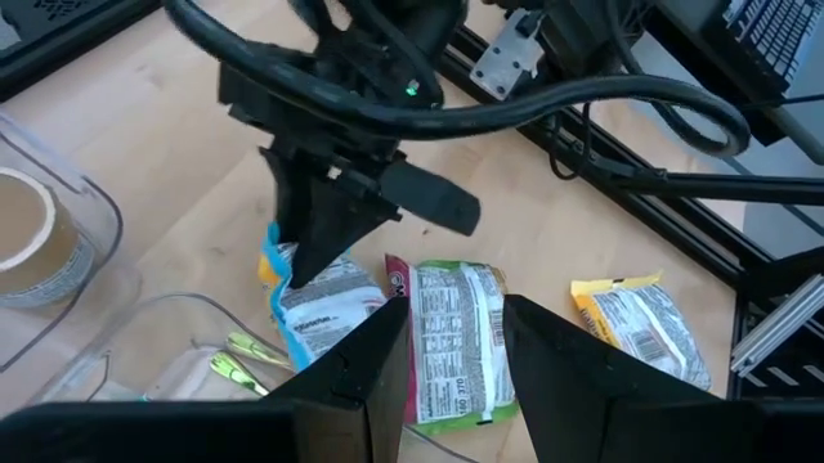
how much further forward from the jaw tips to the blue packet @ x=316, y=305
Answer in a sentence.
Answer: The blue packet @ x=316, y=305 is 12.5 cm ahead.
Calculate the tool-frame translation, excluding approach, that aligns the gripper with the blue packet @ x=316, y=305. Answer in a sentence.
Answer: Move 7.0 cm left and 7.0 cm down.
